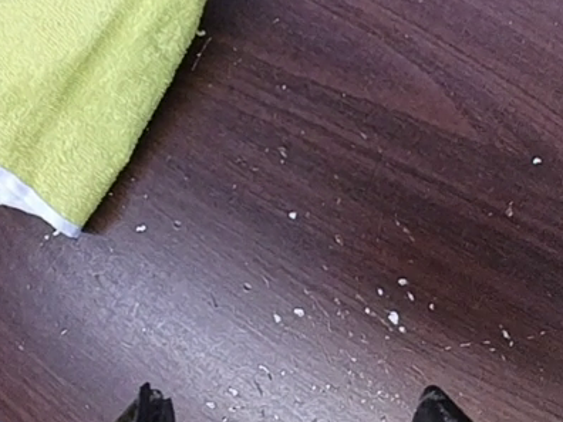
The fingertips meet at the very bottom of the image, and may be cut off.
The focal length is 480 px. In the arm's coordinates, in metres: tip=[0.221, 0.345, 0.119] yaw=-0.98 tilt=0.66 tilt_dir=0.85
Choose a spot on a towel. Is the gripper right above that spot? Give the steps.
Towel: at (53, 30)
Going straight down, the gripper lands at: (340, 338)
Offset right in the picture ≈ -0.112 m
Offset up in the picture ≈ 0.129 m
Picture right, in the arm's axes = (cos(yaw), sin(yaw)) = (cos(-0.98), sin(-0.98)) = (0.557, -0.830)
Picture up, in the arm's axes = (-sin(yaw), cos(yaw)) = (0.830, 0.557)
Move = offset right × picture right + offset up × picture up = -0.112 × (0.557, -0.830) + 0.129 × (0.830, 0.557) = (0.045, 0.165) m
New position = tip + move = (0.221, 0.345) + (0.045, 0.165) = (0.266, 0.510) m
Length of the move = √(0.045² + 0.165²) = 0.171 m
Lined up (within 0.02 m)? 0.171 ≥ 0.02, so no
